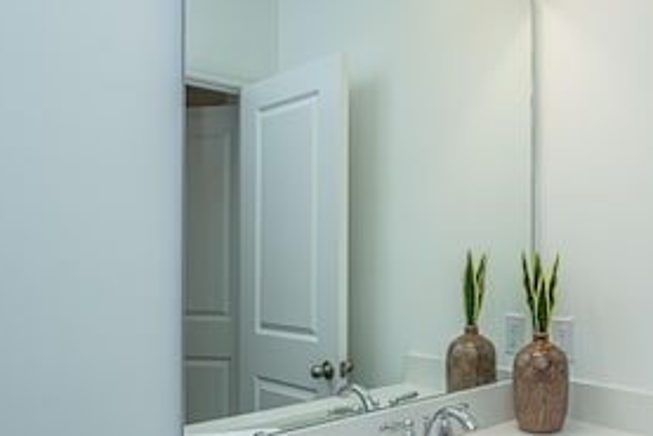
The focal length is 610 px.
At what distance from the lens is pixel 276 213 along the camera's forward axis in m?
1.22

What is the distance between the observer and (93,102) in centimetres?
107

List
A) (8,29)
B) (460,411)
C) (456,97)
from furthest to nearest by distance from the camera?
(456,97), (460,411), (8,29)

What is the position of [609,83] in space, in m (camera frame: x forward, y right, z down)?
(1.39, 0.69, -0.33)

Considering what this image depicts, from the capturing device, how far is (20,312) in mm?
997

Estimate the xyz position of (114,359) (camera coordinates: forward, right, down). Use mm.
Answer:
(1051, -301, 221)

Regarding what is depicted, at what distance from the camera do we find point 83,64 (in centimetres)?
106

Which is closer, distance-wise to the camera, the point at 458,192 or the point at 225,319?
the point at 225,319

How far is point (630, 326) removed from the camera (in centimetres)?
131

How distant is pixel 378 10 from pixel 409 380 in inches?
32.3

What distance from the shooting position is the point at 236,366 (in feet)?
3.75

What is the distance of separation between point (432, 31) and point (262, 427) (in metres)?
0.95

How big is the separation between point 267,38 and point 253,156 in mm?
222

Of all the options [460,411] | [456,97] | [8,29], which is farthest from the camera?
[456,97]

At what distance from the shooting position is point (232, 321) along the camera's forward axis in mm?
1147

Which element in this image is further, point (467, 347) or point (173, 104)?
point (467, 347)

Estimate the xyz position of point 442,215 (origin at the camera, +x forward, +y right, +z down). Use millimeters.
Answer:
(1455, 286, -5)

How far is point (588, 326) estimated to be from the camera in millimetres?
1412

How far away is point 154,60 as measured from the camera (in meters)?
1.11

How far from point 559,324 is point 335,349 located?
0.60 meters

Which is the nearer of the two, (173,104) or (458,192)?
(173,104)

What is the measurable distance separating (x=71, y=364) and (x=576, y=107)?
3.93ft

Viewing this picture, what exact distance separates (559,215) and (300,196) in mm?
691
